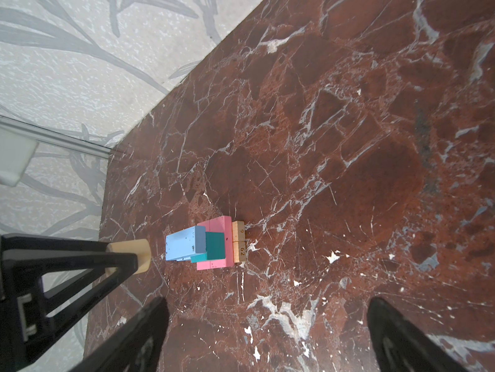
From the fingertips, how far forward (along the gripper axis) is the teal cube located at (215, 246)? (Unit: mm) 132
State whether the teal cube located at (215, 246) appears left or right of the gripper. left
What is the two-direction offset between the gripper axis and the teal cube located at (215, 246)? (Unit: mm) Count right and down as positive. (-57, 84)
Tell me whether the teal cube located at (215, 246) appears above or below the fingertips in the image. above
